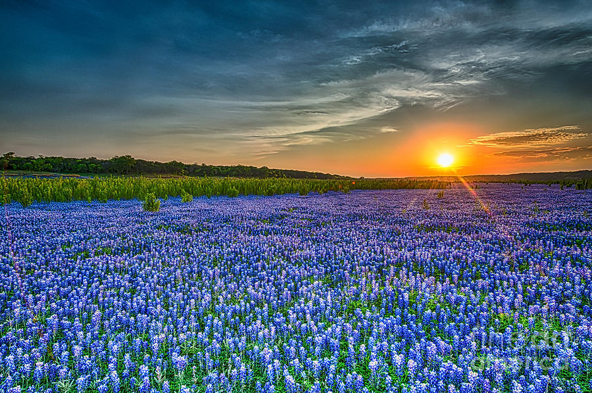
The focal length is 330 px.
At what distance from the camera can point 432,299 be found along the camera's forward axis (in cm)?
425

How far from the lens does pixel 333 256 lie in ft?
20.4

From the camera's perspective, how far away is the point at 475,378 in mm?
2492

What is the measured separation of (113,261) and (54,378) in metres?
3.32

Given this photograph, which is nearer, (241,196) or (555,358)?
(555,358)

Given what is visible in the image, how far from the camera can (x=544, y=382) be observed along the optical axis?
2471 mm

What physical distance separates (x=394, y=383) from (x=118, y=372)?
2359mm

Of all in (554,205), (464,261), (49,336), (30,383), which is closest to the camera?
(30,383)

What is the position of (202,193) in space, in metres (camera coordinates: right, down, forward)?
(-6.35, -0.20, 22.56)

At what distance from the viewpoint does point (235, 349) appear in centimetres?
313

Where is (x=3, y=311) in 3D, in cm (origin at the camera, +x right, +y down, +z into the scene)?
(-348, 138, 394)

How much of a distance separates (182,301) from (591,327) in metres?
4.42

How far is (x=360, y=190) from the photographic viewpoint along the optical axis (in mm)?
31828

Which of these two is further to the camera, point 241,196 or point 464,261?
point 241,196

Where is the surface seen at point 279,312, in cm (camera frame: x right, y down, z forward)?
(-20, 139, 396)

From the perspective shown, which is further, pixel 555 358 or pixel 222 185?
pixel 222 185

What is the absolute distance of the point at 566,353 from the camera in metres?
2.82

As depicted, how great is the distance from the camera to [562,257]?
5.98 meters

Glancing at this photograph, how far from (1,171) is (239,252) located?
187 feet

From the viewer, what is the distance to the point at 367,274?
522 centimetres

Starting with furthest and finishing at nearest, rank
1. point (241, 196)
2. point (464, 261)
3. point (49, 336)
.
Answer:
1. point (241, 196)
2. point (464, 261)
3. point (49, 336)

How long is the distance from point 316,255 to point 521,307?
10.7 feet

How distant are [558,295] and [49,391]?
5.41m
